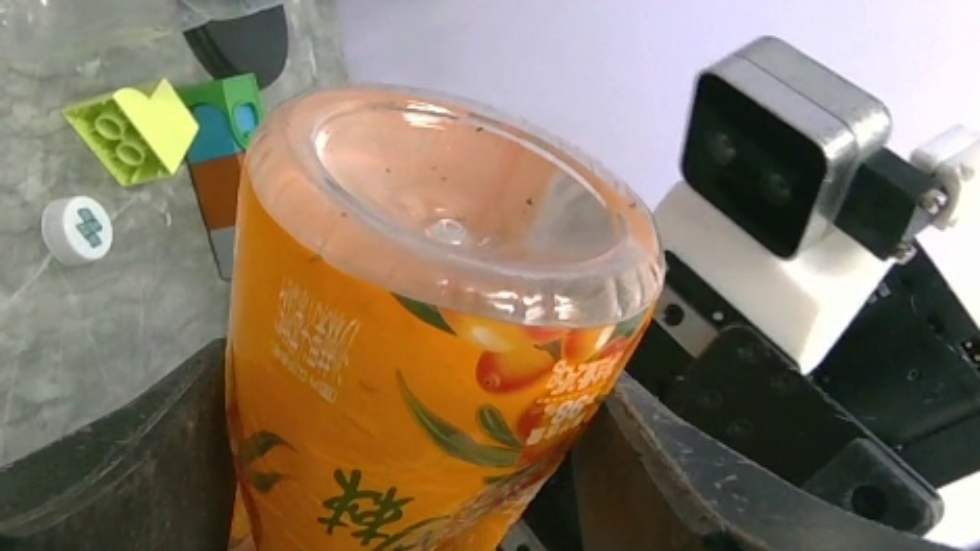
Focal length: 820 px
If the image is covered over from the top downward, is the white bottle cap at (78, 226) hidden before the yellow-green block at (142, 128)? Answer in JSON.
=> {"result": "no"}
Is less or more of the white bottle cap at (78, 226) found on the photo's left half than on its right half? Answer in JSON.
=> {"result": "more"}
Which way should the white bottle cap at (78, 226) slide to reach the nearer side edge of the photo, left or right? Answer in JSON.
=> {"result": "left"}
